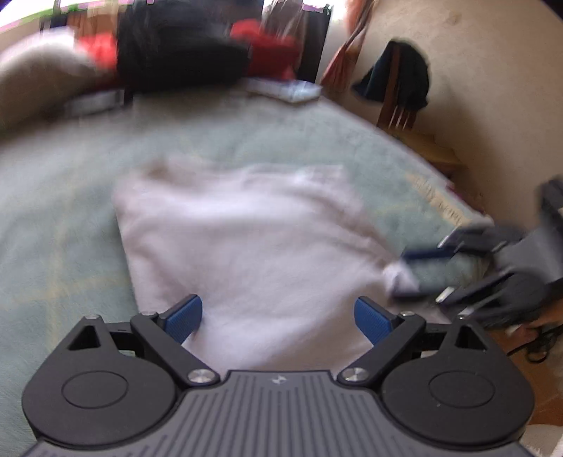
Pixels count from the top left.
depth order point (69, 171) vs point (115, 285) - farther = point (69, 171)
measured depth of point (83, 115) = 38 centimetres
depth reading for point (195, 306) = 13 centimetres
